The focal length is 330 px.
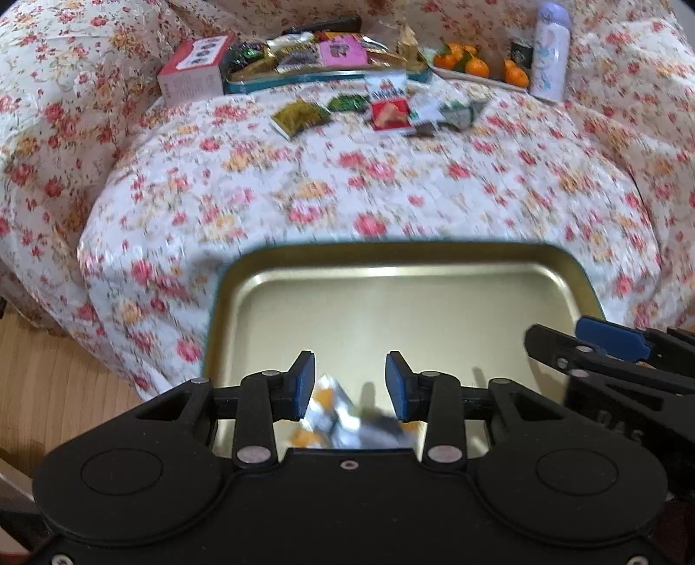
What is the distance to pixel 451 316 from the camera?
0.797 feet

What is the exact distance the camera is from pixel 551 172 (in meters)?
0.315

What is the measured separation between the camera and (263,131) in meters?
0.335

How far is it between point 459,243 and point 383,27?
1.535ft

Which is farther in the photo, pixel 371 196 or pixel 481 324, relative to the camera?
pixel 371 196

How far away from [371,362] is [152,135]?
39.7cm

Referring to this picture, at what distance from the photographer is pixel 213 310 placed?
0.204m

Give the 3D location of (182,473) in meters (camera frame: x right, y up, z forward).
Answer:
(-0.032, -0.037, 0.048)

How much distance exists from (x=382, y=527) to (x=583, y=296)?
280mm

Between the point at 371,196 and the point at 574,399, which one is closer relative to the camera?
the point at 574,399

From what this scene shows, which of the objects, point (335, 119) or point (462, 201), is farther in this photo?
point (335, 119)

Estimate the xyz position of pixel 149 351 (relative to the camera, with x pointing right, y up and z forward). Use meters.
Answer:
(-0.205, -0.069, 0.278)

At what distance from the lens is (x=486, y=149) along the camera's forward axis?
1.073ft

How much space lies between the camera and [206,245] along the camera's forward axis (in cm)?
24.5

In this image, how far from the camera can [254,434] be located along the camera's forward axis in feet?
0.217

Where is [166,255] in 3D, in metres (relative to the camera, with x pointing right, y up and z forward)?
(-0.159, 0.024, 0.246)

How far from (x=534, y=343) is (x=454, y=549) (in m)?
0.145

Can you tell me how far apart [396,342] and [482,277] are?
0.315 feet

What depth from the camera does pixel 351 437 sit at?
176mm

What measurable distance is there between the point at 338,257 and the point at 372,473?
206mm

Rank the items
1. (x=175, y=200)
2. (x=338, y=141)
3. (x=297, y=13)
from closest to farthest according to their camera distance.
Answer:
1. (x=175, y=200)
2. (x=338, y=141)
3. (x=297, y=13)

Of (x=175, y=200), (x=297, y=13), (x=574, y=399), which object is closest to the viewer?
(x=574, y=399)

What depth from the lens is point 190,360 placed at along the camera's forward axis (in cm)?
28.5
